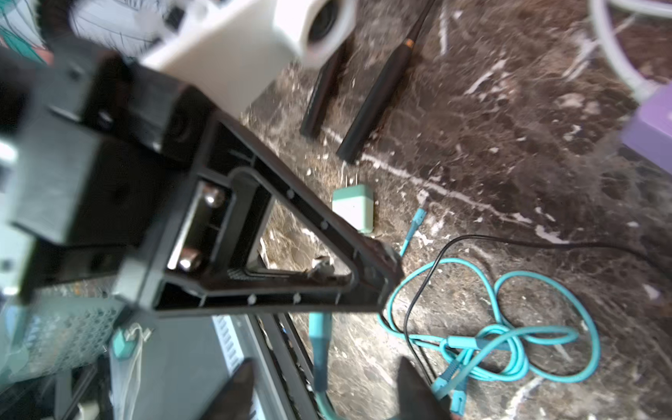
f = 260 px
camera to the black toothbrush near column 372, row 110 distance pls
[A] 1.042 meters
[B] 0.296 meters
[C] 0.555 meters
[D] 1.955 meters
B
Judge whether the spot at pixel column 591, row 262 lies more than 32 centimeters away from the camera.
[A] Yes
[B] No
B
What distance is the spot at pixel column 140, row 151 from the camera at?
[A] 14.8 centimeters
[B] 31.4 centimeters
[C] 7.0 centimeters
C
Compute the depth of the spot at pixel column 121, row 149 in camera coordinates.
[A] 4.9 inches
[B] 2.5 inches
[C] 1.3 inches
B
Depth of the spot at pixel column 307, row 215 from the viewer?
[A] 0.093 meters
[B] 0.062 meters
A
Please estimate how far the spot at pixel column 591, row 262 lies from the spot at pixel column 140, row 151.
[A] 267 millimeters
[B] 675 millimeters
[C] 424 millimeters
A
